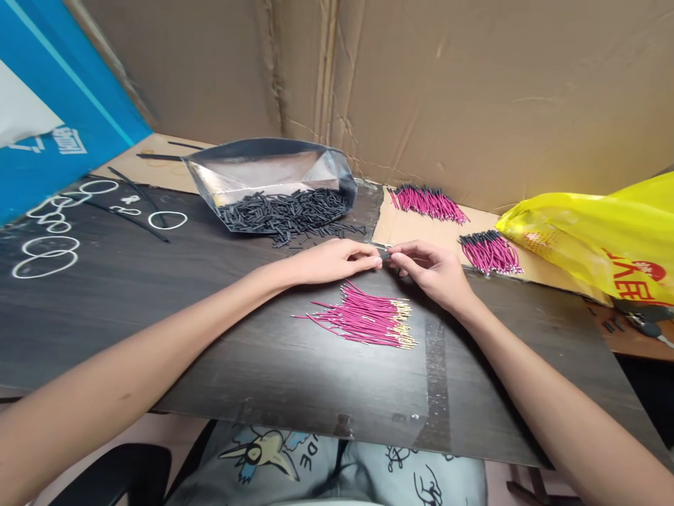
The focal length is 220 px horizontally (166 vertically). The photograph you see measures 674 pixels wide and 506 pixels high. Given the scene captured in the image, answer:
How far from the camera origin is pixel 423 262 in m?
0.319

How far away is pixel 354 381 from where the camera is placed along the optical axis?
0.232 m

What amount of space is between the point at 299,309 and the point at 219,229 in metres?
0.208

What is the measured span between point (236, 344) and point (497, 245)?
1.356 feet

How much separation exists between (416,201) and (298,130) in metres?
0.287

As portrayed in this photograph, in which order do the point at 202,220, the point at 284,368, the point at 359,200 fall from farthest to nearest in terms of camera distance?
the point at 359,200
the point at 202,220
the point at 284,368

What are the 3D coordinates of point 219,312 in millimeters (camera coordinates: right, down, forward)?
(-103, 70, 215)

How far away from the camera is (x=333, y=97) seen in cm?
36.7

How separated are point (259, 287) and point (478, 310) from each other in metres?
0.243

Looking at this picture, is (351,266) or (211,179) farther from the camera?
(211,179)

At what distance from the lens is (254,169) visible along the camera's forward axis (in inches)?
13.89

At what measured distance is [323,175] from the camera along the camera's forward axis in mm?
387

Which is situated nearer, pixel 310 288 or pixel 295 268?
pixel 295 268

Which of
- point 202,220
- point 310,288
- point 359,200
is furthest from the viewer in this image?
point 359,200

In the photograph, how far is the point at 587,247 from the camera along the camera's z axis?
0.316 metres

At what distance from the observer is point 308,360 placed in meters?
0.245

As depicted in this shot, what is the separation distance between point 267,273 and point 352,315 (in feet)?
0.401

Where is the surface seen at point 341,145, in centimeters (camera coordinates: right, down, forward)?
(1.0, -27.7, 43.2)

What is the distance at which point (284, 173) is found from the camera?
14.59 inches

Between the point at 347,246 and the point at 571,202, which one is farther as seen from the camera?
the point at 571,202

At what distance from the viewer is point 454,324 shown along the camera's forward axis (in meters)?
0.283

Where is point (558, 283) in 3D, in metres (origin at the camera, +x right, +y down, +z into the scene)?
(0.377, 0.068, 0.335)

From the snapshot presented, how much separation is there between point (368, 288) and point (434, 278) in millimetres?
94
